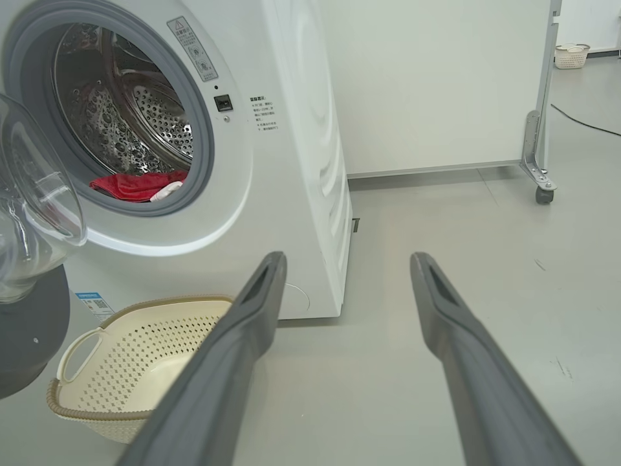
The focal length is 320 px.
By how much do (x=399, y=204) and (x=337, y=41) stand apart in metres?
0.500

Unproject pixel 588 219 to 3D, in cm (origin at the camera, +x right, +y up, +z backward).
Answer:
(71.8, 3.7, -76.1)

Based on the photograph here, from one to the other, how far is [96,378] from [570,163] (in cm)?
144.4

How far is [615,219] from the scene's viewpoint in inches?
28.89

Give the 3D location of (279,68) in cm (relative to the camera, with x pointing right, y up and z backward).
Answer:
(-3.9, 21.1, -42.7)

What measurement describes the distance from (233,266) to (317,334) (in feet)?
0.726

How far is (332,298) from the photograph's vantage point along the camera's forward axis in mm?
621

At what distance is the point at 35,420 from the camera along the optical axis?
0.626 meters

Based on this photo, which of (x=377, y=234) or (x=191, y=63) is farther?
(x=377, y=234)

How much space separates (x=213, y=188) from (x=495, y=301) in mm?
584

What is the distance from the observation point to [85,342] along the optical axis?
1.862ft

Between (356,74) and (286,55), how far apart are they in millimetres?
555

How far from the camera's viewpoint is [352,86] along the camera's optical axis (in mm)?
944

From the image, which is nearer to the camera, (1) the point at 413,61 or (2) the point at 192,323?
(2) the point at 192,323

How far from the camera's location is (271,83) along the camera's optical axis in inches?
17.04

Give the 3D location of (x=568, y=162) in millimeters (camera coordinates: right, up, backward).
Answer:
(889, 246, -1035)

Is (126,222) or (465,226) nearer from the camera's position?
(126,222)

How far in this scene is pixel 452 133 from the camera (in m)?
0.966

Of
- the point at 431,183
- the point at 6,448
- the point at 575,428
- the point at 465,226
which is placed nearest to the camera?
the point at 575,428

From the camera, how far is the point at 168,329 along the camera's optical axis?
2.153 feet

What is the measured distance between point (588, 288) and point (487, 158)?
0.538m

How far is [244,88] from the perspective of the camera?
1.443ft

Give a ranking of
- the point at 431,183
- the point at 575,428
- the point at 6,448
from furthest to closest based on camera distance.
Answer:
the point at 431,183 > the point at 6,448 > the point at 575,428
